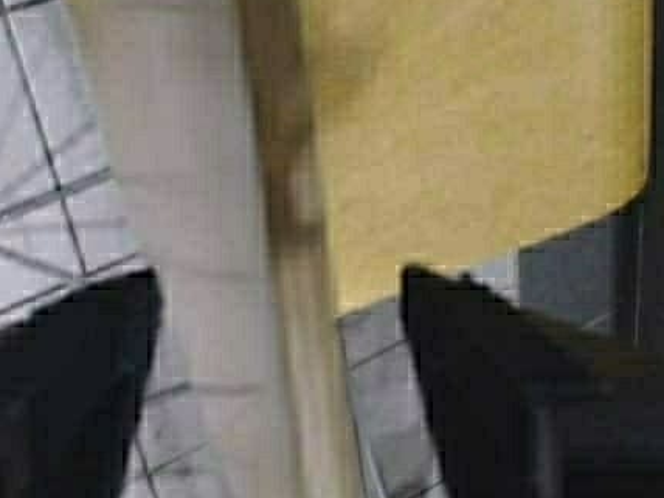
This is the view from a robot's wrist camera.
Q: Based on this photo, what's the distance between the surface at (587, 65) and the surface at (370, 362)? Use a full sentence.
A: The vector from the surface at (587, 65) to the surface at (370, 362) has a length of 61.0 centimetres.
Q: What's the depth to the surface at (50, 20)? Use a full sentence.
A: Looking through the camera, the surface at (50, 20) is about 90.1 centimetres away.
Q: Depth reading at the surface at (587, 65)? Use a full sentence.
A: Relative to the camera, the surface at (587, 65) sits at a depth of 66.6 centimetres.
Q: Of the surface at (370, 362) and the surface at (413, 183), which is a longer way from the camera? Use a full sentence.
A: For the surface at (370, 362) versus the surface at (413, 183), the deeper object is the surface at (370, 362).
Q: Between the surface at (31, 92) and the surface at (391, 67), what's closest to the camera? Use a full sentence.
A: Between the surface at (31, 92) and the surface at (391, 67), the one more in the foreground is the surface at (391, 67).
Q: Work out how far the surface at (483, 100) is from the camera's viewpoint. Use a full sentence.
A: The surface at (483, 100) lies at roughly 66.4 centimetres from the camera.
